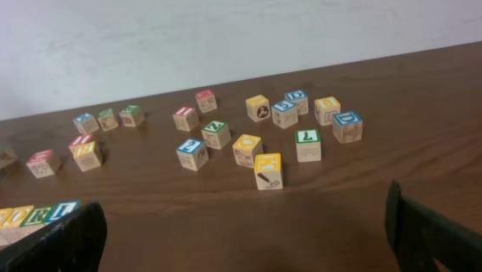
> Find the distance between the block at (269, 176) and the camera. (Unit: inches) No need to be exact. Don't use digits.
Thirteen inches.
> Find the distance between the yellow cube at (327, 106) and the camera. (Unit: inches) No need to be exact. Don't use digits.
Sixteen inches.
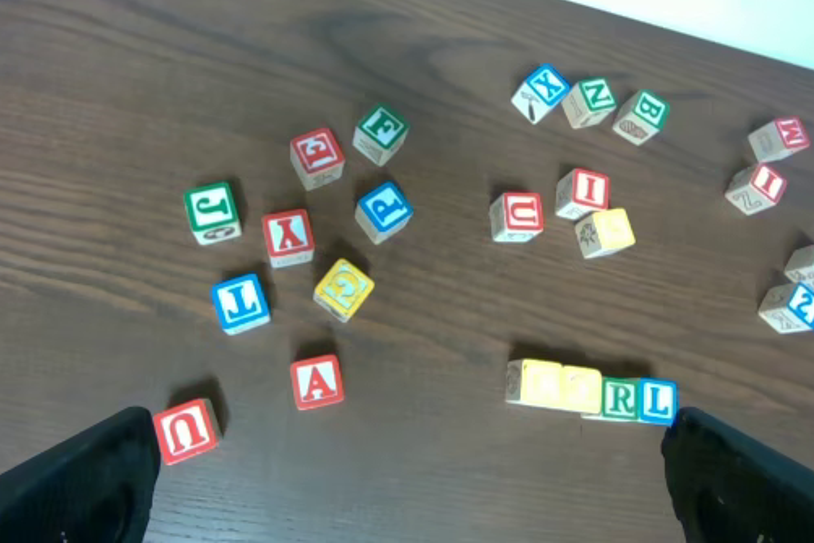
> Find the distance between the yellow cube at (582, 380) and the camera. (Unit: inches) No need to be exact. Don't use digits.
Fifteen inches.
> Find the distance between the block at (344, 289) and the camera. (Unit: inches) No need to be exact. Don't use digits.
Fourteen inches.
